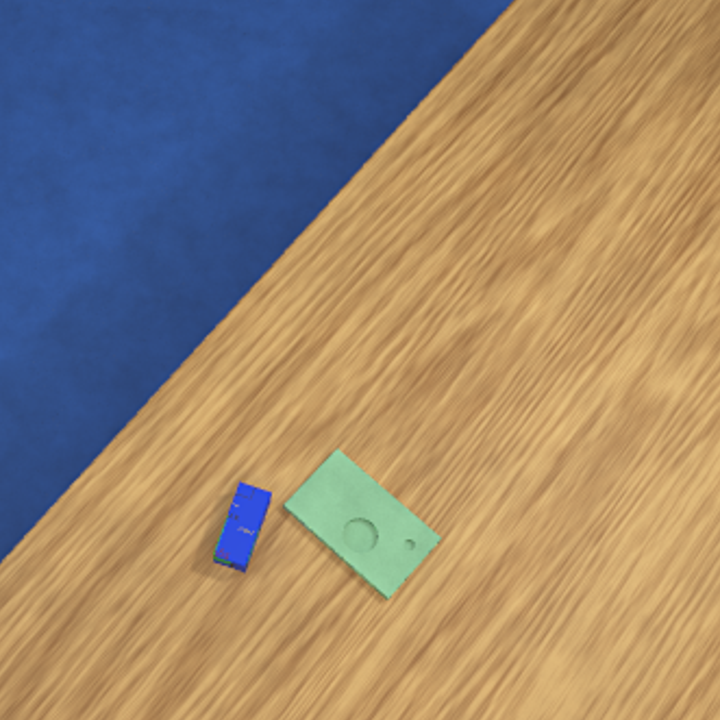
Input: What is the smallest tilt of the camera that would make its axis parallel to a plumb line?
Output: Around 24°
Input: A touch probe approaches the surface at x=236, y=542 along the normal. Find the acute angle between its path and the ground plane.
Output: Around 90°
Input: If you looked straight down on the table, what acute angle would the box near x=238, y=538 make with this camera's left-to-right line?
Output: Around 73°
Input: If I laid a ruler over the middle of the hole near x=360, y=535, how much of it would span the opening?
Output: Around 2.6 cm
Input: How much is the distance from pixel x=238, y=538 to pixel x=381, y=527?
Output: Around 10.5 cm
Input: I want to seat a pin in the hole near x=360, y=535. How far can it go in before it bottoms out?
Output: Around 0.5 cm
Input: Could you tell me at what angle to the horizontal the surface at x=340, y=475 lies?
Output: Around 0°
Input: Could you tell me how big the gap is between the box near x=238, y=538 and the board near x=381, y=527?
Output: Around 1.0 cm
